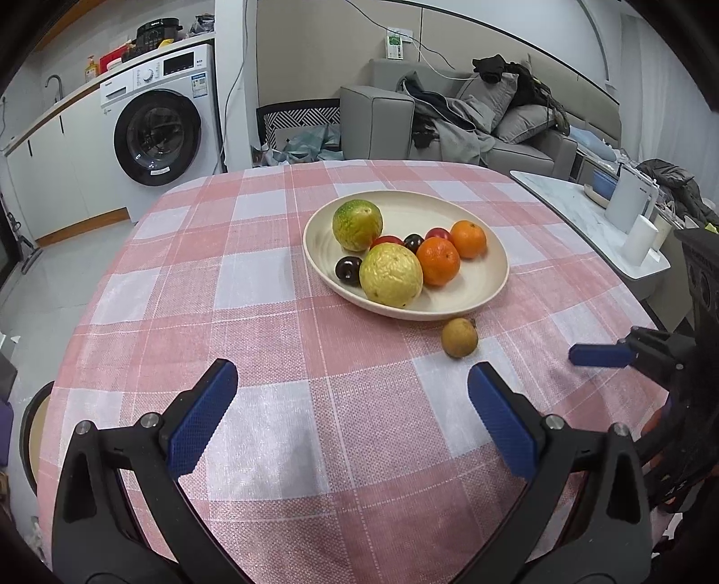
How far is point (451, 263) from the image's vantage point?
0.218 metres

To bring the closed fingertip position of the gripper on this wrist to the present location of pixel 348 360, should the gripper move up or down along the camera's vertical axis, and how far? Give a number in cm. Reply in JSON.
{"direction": "down", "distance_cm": 2.0}

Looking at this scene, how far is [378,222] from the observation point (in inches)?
9.53

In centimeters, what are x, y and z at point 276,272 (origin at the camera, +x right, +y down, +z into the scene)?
(-7.0, -0.8, 24.9)

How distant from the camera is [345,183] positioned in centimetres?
40.3

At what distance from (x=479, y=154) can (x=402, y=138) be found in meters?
0.384

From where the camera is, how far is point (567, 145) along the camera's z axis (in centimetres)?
111.3

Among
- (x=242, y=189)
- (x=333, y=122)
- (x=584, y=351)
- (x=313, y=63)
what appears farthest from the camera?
(x=333, y=122)

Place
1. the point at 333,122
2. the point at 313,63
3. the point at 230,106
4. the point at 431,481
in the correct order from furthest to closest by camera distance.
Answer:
the point at 333,122 → the point at 313,63 → the point at 230,106 → the point at 431,481

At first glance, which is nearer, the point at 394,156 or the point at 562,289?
the point at 562,289

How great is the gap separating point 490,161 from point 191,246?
1.308 meters

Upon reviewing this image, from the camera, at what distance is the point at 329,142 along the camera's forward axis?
159.2 cm

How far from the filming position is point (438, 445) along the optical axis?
0.459ft

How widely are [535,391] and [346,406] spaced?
141 millimetres

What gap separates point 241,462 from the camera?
12.7 centimetres

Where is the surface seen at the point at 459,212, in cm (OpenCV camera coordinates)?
(12.5, -8.1, 30.1)

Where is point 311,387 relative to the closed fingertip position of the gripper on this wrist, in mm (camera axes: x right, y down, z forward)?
(-26, 34, 38)

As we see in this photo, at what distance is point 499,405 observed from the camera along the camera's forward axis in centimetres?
8.1

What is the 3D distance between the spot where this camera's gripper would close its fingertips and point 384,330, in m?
0.078

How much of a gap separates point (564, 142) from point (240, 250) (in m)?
1.768

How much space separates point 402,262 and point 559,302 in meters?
0.190

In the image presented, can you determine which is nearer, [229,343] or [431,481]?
[431,481]

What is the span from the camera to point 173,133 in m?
1.046

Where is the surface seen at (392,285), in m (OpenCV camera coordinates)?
(0.027, 0.003, 0.186)

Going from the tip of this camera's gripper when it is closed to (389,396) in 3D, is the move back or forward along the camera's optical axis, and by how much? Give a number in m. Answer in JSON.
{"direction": "forward", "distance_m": 0.036}

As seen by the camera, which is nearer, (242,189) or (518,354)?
(518,354)

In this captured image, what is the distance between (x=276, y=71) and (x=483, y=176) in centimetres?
150.9
